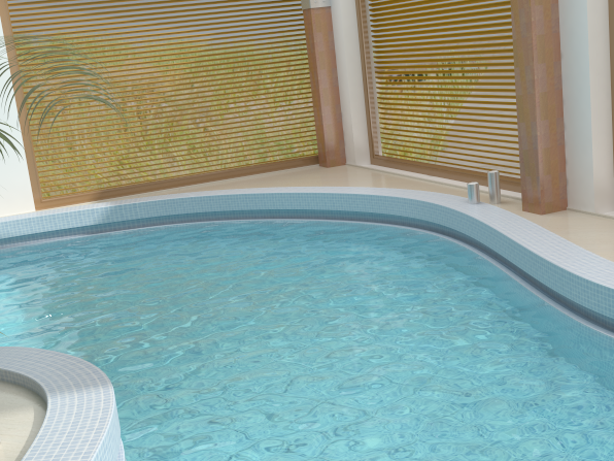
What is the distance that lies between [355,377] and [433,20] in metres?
6.62

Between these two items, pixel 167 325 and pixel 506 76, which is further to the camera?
pixel 506 76

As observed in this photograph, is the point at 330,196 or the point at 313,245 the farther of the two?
the point at 330,196

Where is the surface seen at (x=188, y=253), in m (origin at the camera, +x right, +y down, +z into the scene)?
(-1.26, 0.24, 9.70)

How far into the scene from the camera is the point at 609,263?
6.29m

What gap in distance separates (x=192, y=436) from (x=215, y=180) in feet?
26.5

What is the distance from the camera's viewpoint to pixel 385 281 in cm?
775

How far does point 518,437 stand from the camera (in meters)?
4.59

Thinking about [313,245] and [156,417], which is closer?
[156,417]

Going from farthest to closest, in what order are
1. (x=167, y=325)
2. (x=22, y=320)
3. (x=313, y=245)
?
(x=313, y=245), (x=22, y=320), (x=167, y=325)

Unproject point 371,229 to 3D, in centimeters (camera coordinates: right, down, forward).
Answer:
(69, -1, 984)

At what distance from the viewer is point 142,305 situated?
25.7ft

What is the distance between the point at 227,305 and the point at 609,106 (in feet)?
12.3

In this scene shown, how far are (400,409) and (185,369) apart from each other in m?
1.70

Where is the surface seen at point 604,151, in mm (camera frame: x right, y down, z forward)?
(2630, -700, 8094)

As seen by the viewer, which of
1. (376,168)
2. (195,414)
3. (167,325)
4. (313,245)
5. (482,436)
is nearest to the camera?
(482,436)

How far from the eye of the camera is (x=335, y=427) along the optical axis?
4.95 m

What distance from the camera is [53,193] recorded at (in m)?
20.8

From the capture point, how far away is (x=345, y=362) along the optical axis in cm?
592

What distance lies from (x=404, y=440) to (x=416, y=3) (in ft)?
25.6

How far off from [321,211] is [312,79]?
9.57 ft

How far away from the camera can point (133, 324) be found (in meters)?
7.32

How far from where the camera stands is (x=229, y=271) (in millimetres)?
8687
